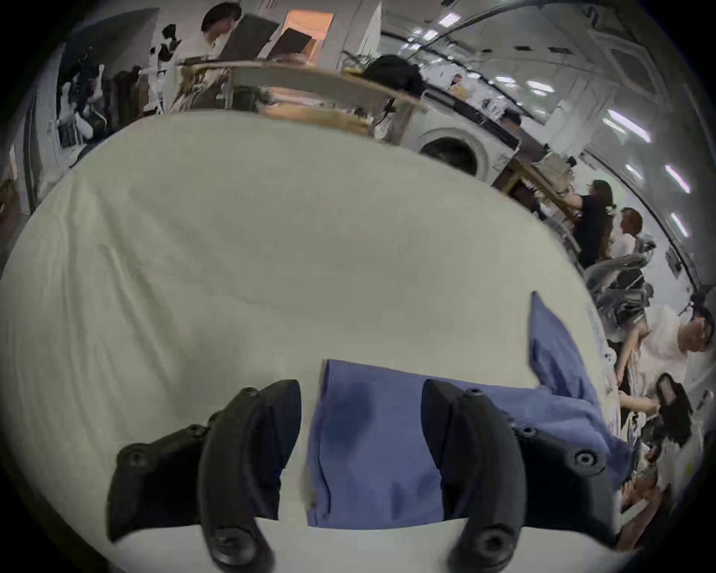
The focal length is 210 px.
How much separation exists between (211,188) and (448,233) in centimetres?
36.0

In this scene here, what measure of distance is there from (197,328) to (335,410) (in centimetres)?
12.3

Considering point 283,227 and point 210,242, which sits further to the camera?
point 283,227

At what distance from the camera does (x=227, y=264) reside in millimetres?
173

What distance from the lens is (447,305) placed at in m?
0.23

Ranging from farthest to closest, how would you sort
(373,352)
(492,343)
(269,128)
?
(269,128) > (492,343) > (373,352)

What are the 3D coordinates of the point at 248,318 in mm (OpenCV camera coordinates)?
(-88, 25, 154)

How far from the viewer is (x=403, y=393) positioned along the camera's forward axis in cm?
15.6

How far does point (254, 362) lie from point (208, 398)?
0.05 meters

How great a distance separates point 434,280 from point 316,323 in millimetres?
150

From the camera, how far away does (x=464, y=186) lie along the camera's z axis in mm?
526

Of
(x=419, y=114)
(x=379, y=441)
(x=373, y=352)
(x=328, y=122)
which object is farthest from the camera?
(x=328, y=122)

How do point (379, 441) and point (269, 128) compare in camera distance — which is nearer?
point (379, 441)

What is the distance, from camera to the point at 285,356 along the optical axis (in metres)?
0.15

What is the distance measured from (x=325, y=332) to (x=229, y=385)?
86 mm

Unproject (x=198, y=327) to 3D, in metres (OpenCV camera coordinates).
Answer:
(-0.126, 0.032, 0.135)

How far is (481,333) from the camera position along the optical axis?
0.722 feet

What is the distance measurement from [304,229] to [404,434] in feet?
0.73

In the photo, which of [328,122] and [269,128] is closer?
[269,128]

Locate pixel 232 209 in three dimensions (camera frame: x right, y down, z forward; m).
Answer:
(-0.149, -0.092, 0.212)

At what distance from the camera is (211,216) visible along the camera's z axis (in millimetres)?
197

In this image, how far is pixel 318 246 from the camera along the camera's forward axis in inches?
8.60

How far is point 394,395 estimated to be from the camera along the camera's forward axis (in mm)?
154
